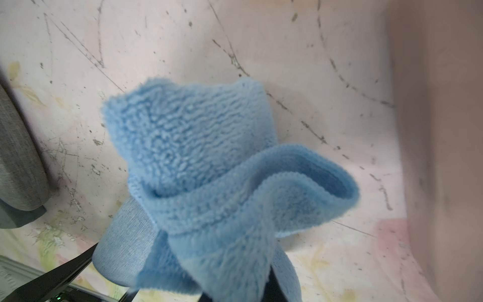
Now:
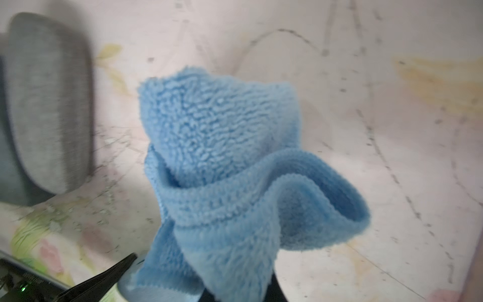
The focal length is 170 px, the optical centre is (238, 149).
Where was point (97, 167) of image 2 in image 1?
[57, 180]
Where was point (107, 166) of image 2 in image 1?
[63, 177]
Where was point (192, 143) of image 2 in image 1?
moved
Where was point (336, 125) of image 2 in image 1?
[203, 65]
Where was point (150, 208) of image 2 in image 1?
[106, 206]
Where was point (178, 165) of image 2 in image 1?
moved
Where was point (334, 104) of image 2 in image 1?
[191, 42]
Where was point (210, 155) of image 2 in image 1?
moved
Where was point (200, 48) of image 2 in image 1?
[67, 36]
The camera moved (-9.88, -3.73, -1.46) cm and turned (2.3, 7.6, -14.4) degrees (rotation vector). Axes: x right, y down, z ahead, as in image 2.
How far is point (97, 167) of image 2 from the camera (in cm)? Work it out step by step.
Same point in image 1: (57, 180)
Lens distortion: small
With the camera's turn undone = (57, 180) rotated by (-2.3, -7.6, 14.4) degrees = (-4, 135)
Disparity in x = -4 − 97 = -101 px
Pixels from centre = -4 − 238 = -242 px
Depth = (focal length × move right − pixels from centre × move ahead) / disparity = (170 × (-9.88) − (-242) × (-1.46)) / (-101) = (-1679.6 − 353.32) / (-101) = -2032.92 / (-101) = 20.1 cm
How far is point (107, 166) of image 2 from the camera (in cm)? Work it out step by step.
Same point in image 1: (63, 177)
Lens distortion: small
With the camera's turn undone = (63, 177) rotated by (-2.3, -7.6, 14.4) degrees = (6, 134)
Disparity in x = 6 − 107 = -101 px
Pixels from centre = 6 − 238 = -232 px
Depth = (focal length × move right − pixels from centre × move ahead) / disparity = (170 × (-9.88) − (-232) × (-1.46)) / (-101) = (-1679.6 − 338.72) / (-101) = -2018.32 / (-101) = 20.0 cm
